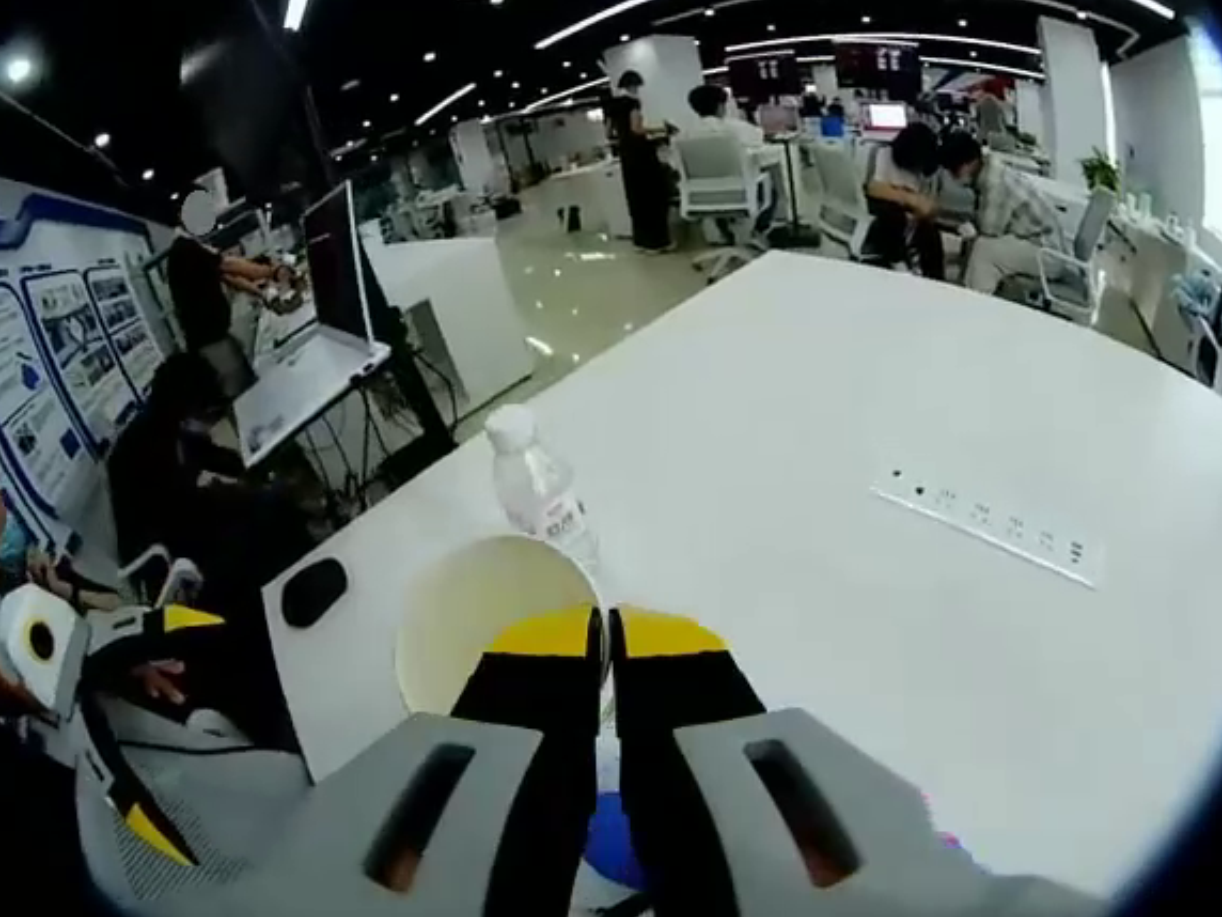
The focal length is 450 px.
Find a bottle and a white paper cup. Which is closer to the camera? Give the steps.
Bottle: pixel (537, 494), depth ≈ 32.3 cm
White paper cup: pixel (507, 580), depth ≈ 14.1 cm
Depths: 14.1 < 32.3
Closer: white paper cup
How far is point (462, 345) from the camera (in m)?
2.048
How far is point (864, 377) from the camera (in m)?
0.530
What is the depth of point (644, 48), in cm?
422.5
